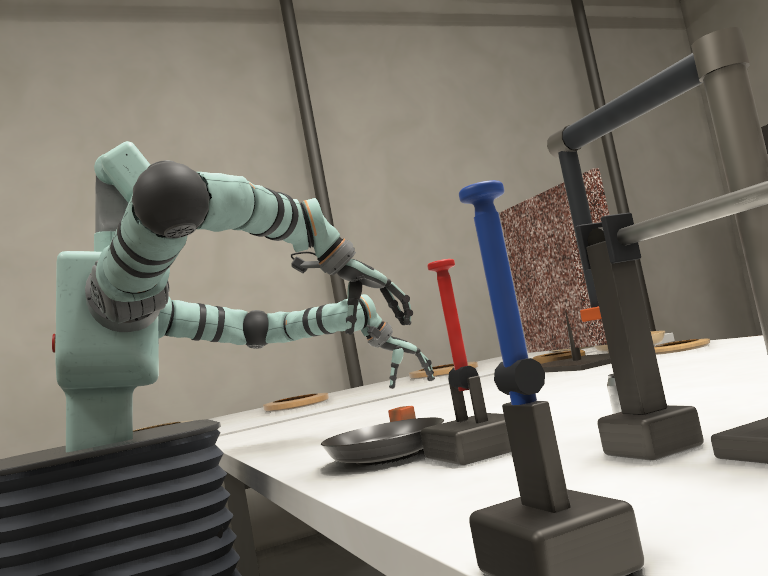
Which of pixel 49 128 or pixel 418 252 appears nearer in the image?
pixel 49 128

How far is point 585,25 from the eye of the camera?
4867 millimetres

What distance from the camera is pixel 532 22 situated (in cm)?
493.0

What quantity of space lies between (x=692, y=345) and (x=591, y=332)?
30.3 centimetres

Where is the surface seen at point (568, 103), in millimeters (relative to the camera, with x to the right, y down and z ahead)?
(1349, -1349, 4944)

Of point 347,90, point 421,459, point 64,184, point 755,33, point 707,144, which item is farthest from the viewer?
point 707,144

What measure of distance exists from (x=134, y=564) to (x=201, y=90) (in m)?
3.32

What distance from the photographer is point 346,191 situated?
4.18 metres

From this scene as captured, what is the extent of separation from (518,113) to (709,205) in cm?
425.1

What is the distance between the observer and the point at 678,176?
5245 mm

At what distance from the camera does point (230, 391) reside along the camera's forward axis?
12.290 feet

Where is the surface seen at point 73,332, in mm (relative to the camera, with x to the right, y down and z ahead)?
(-511, 73, 1112)

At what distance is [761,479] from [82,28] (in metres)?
4.03

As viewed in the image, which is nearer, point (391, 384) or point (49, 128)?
point (391, 384)

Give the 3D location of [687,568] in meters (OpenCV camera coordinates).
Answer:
(0.214, 0.198, 0.477)

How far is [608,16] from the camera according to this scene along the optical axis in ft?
17.12

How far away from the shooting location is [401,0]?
4.54 m

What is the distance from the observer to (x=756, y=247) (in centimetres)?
72.3

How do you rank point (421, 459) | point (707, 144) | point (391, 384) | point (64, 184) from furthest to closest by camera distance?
point (707, 144), point (64, 184), point (391, 384), point (421, 459)

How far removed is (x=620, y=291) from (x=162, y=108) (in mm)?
3523

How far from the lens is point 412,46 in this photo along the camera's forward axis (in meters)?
4.52

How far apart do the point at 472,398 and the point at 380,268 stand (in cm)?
317.8

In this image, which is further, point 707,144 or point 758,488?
point 707,144
